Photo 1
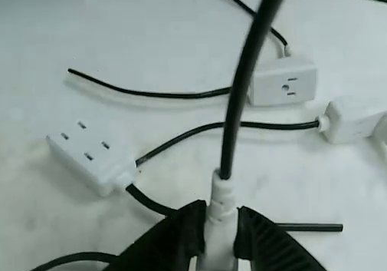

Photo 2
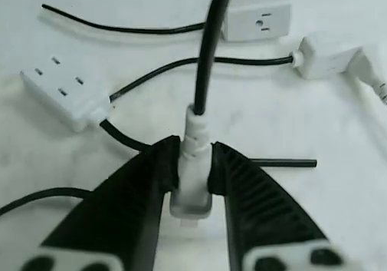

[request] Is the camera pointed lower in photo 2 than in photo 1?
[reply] yes
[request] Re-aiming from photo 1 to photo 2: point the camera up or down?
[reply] down
